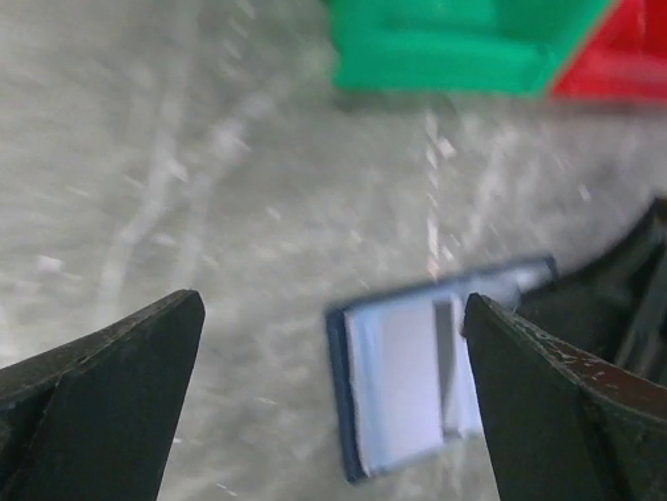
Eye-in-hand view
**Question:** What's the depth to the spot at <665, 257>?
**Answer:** 0.204 m

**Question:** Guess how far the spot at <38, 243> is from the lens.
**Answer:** 0.222 m

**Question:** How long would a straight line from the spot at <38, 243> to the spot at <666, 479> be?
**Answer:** 0.232 m

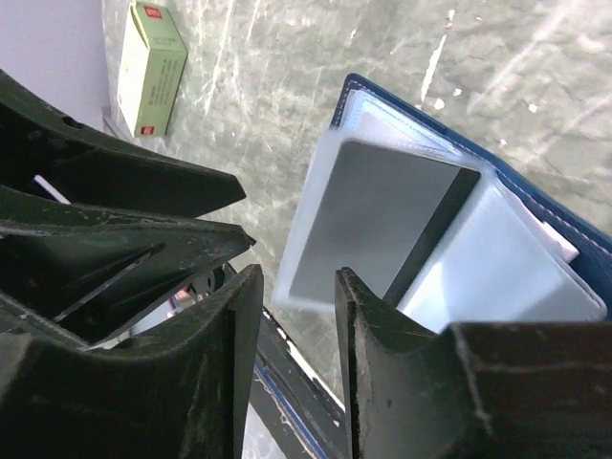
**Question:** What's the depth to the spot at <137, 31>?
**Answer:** 0.301 m

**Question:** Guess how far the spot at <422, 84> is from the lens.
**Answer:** 0.156 m

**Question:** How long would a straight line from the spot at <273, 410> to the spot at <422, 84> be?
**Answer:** 0.282 m

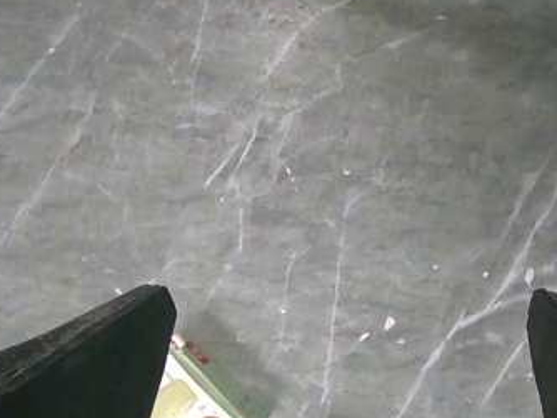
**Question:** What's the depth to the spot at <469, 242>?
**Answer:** 0.290 m

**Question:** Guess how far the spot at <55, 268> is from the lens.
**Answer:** 0.322 m

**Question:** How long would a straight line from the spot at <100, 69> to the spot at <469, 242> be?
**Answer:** 0.191 m

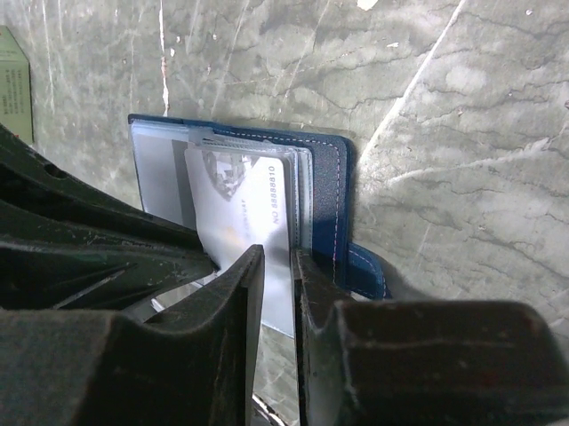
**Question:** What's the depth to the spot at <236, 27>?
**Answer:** 0.145 m

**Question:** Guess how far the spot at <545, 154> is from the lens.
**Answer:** 0.088 m

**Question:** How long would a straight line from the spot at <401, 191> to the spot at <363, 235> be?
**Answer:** 0.024 m

